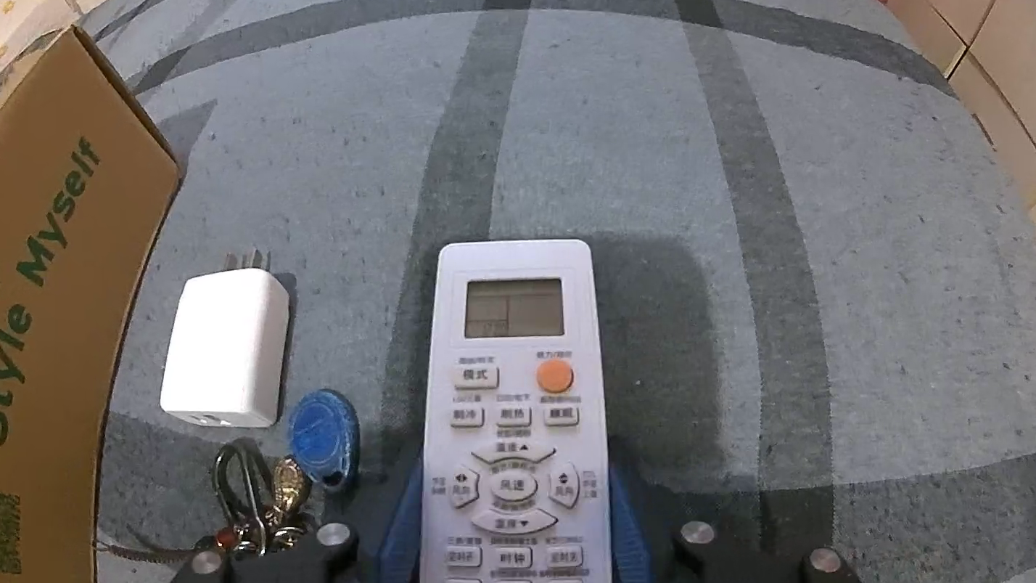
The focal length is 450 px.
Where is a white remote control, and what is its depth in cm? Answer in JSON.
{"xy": [517, 558], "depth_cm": 9.7}
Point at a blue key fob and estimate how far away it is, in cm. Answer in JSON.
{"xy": [324, 420], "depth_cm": 12.8}
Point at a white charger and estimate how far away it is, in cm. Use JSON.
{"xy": [227, 342], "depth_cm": 12.2}
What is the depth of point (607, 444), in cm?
11.0
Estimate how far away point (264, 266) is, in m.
0.152
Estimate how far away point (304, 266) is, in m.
0.151
